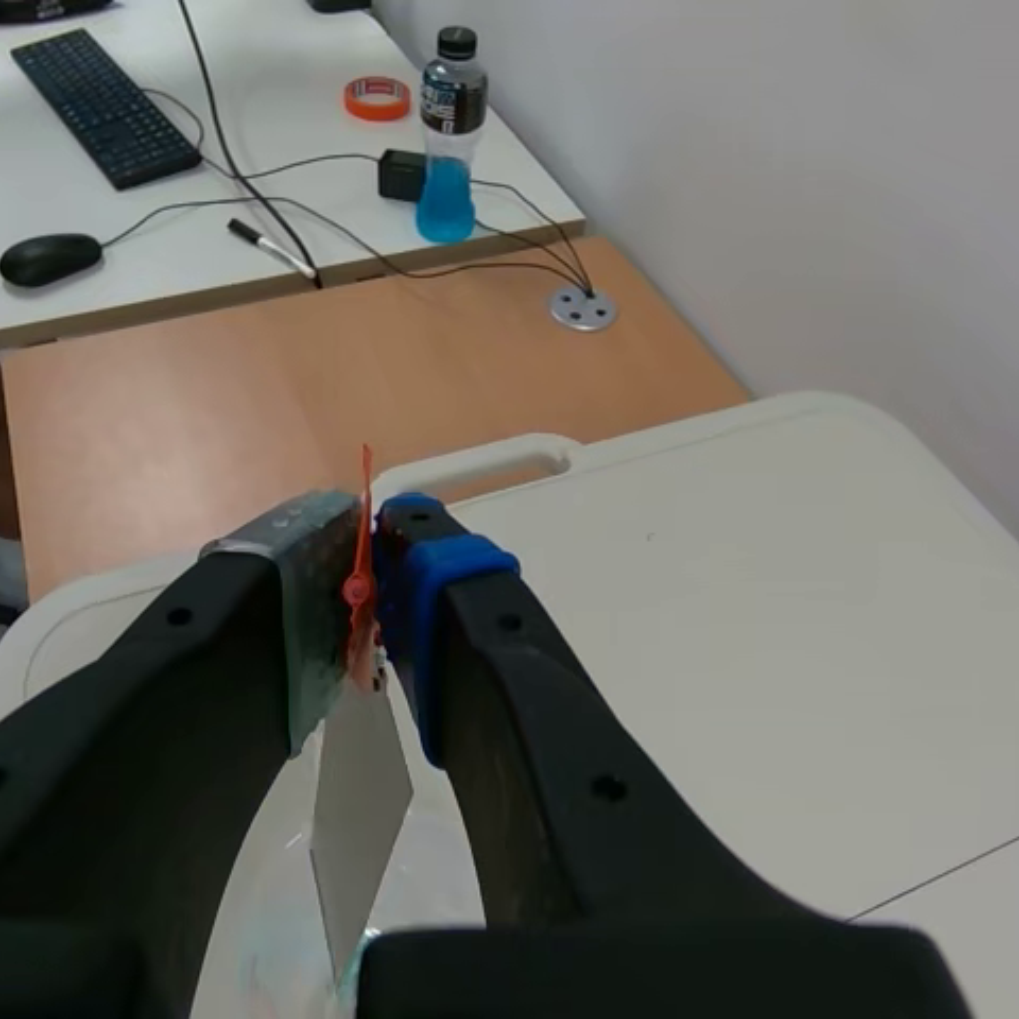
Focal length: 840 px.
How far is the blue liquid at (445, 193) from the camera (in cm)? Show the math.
Actual size ≈ 9.2 cm
Endpoints: (445, 158), (445, 243)
Size in the image = 243 - 158 = 85 px
Depth = focal length * actual size / size in the image = 840 * 9.2 / 85 = 90.9 cm
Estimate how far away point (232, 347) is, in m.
0.846
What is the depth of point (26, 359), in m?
0.819
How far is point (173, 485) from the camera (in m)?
0.734
